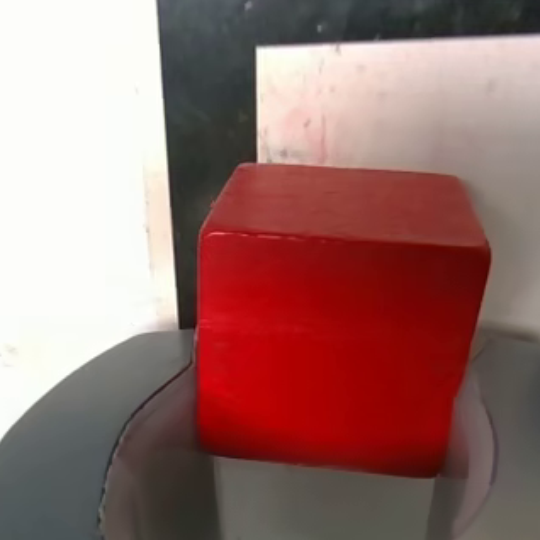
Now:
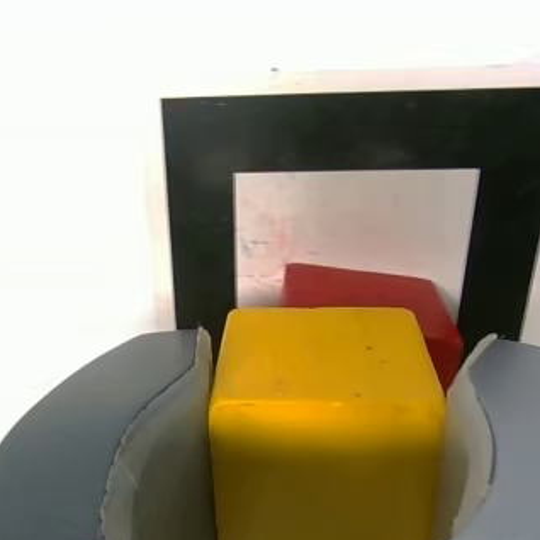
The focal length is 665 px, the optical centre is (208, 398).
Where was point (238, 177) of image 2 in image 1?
[262, 54]
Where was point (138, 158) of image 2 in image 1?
[122, 29]
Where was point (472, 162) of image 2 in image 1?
out of view
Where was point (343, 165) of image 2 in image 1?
[414, 32]
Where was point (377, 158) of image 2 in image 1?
[465, 20]
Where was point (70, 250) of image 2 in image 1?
[34, 166]
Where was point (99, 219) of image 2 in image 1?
[71, 121]
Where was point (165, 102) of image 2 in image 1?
out of view
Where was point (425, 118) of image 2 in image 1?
out of view
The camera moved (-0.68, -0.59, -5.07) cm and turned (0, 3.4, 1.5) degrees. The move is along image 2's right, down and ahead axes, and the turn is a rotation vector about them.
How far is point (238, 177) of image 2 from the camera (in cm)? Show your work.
In image 1: (262, 54)
Lens distortion: small
Corrected for the turn = (262, 54) rotated by (0, -3.4, -1.5) degrees = (213, 54)
Parallax in y = 54 - 177 = -123 px
Pixels from centre = 54 - 398 = -344 px
Depth = (focal length * move down - pixels from centre * move ahead) / parallax = (665 * (-0.59) - (-344) * (-5.07)) / (-123) = (-392.35 - 1744.08) / (-123) = -2136.43 / (-123) = 17.4 cm
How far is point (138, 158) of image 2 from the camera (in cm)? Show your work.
In image 1: (122, 29)
Lens distortion: small
Corrected for the turn = (122, 29) rotated by (0, -3.4, -1.5) degrees = (72, 28)
Parallax in y = 28 - 158 = -130 px
Pixels from centre = 28 - 398 = -370 px
Depth = (focal length * move down - pixels from centre * move ahead) / parallax = (665 * (-0.59) - (-370) * (-5.07)) / (-130) = (-392.35 - 1875.9) / (-130) = -2268.25 / (-130) = 17.4 cm
